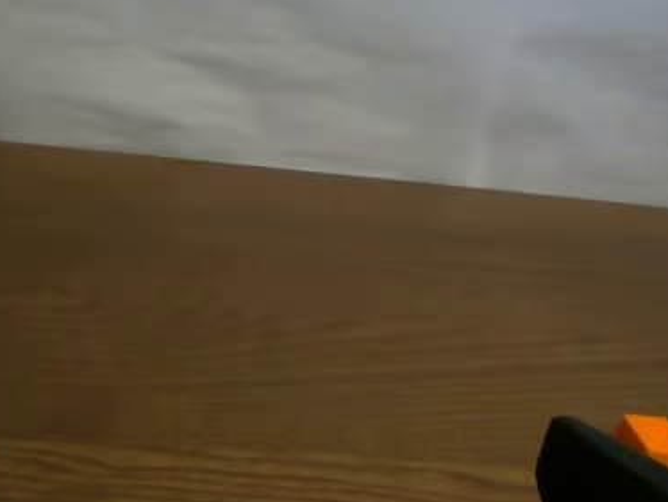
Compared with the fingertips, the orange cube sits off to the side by 8.1 inches right.
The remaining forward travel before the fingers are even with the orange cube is 7.0 inches.
